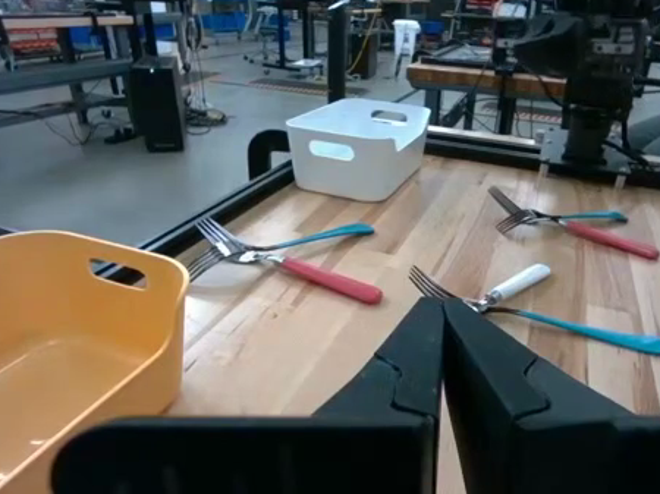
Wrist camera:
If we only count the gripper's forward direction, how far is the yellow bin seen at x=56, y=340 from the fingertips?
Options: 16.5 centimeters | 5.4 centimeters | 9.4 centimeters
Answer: 16.5 centimeters
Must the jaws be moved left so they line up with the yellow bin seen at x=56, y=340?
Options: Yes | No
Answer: Yes
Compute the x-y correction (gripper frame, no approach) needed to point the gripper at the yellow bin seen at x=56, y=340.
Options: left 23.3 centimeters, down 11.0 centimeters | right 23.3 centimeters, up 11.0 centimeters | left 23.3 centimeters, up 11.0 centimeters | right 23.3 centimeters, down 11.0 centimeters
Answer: left 23.3 centimeters, down 11.0 centimeters
